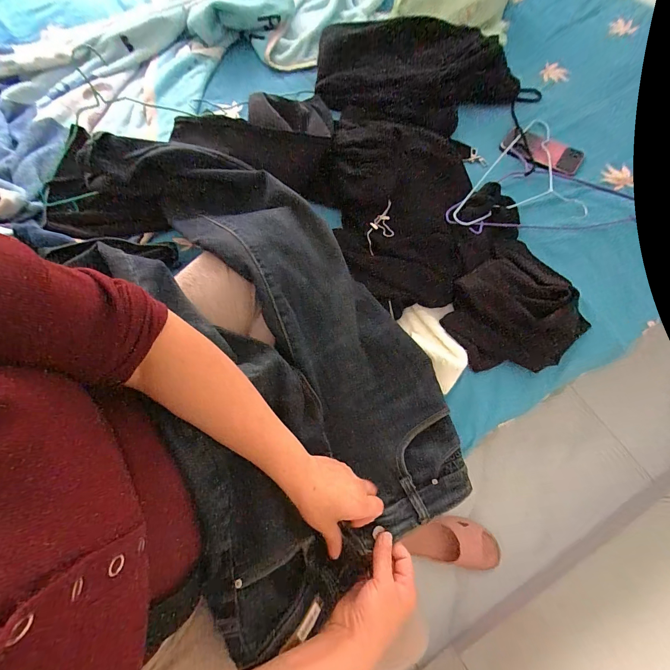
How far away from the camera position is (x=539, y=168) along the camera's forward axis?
25.93 inches

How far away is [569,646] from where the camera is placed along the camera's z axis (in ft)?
1.922

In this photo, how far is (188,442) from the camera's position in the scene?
31.3 centimetres

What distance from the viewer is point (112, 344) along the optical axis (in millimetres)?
239

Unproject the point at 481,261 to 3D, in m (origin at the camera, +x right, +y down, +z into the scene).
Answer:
(0.260, -0.130, 0.562)

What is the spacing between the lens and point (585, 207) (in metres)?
0.609

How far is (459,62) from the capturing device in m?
0.710

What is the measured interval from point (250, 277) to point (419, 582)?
3.128ft

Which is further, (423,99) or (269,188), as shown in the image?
(423,99)

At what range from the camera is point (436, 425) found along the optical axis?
467mm

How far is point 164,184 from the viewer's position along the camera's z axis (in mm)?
631

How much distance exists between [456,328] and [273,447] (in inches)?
14.43

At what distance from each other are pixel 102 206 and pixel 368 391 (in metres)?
0.672

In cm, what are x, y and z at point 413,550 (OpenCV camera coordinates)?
(19.5, 53.8, 79.1)

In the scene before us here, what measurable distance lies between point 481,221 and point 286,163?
1.381 ft

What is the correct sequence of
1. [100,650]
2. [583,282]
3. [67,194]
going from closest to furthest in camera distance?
1. [100,650]
2. [583,282]
3. [67,194]

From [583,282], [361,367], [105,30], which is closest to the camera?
[361,367]

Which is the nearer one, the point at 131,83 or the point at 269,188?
the point at 269,188

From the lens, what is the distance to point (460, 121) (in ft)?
2.301

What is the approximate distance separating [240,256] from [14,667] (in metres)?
0.418

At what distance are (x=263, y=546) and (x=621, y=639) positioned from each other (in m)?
0.670

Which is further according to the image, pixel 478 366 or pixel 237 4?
pixel 237 4

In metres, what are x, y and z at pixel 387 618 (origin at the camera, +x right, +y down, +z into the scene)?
(0.054, 0.292, 0.326)
